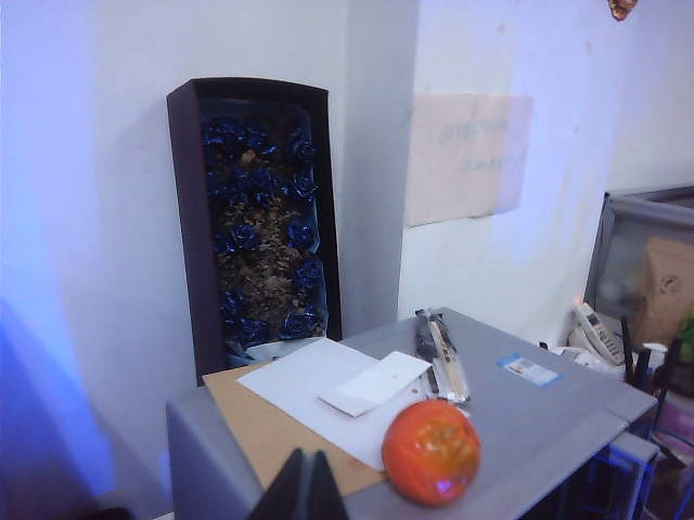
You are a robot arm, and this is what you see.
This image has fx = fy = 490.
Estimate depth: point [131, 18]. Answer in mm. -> 672 mm.
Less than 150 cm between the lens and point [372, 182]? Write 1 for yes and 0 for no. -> 1
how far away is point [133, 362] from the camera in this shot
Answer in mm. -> 800 mm.
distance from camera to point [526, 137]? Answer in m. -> 0.923 m.
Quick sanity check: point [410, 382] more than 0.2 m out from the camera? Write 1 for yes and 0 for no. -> 1
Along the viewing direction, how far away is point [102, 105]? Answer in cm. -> 67.8 cm.
